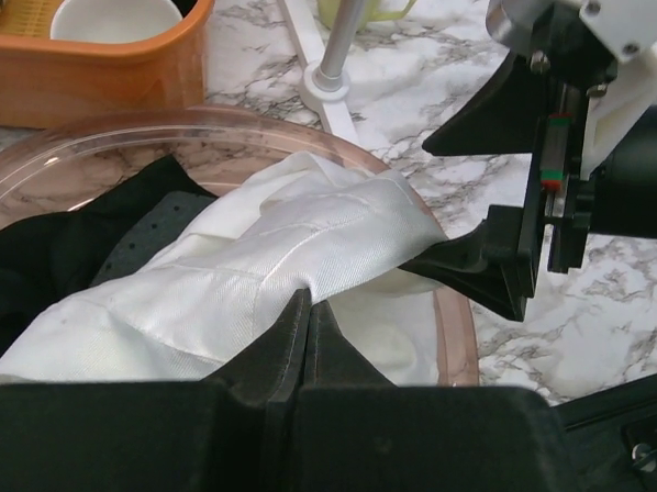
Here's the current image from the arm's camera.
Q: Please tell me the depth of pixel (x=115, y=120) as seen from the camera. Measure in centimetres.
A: 36 cm
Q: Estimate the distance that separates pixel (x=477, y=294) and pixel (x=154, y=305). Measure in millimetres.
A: 164 mm
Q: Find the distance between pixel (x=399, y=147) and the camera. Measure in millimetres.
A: 526 mm
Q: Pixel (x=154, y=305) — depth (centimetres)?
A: 18 cm
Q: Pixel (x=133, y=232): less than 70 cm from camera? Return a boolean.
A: True
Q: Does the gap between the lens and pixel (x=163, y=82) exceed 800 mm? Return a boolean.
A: False
